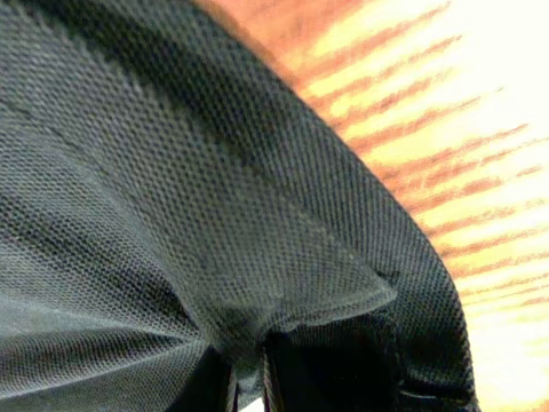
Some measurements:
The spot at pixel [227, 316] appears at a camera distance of 8 centimeters.
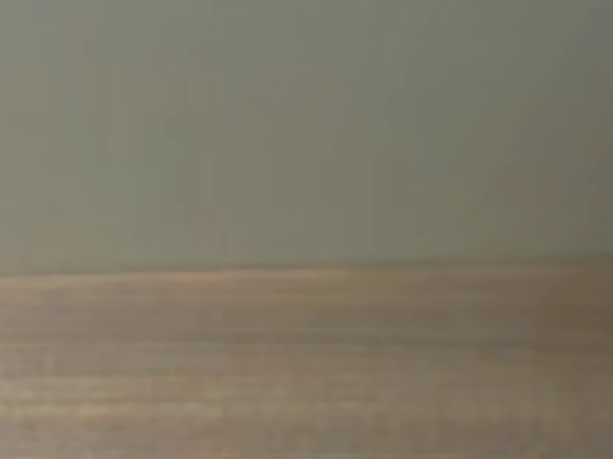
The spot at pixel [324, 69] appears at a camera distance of 58 centimeters.
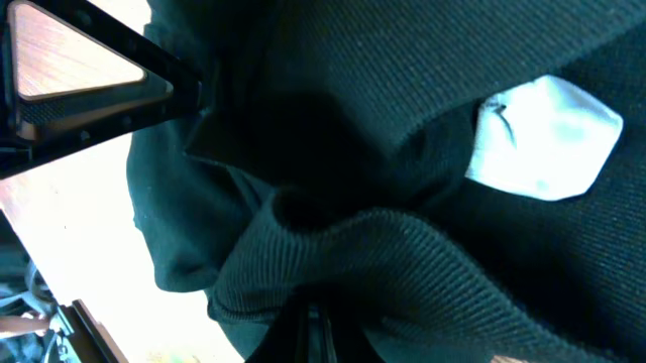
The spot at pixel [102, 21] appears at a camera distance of 10 centimeters.
